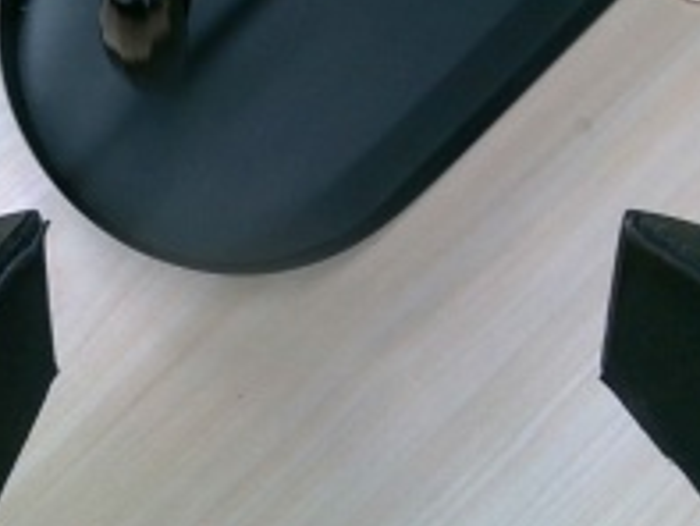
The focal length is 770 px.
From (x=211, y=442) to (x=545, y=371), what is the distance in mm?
124

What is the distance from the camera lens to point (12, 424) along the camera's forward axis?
0.270 feet

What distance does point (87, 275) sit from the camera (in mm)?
256

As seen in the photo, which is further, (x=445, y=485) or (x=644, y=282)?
(x=445, y=485)

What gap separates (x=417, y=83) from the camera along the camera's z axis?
0.908ft

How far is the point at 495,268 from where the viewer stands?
11.39 inches

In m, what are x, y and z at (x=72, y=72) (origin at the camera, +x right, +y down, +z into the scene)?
(-0.094, -0.064, 0.247)

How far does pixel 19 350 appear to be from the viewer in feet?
0.276

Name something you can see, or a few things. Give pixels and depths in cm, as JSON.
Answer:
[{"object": "black tray", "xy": [389, 44], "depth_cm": 27.3}]

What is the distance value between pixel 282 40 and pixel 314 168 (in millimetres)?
46

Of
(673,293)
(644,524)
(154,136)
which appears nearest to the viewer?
(673,293)

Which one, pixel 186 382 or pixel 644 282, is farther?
pixel 186 382

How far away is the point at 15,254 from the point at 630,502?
0.278 metres

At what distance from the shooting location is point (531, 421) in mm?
297

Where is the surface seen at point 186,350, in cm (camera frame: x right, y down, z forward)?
(-5.7, 3.0, 26.5)

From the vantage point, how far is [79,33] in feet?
0.809

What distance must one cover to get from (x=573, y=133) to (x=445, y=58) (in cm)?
5.6

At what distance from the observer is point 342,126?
0.271m
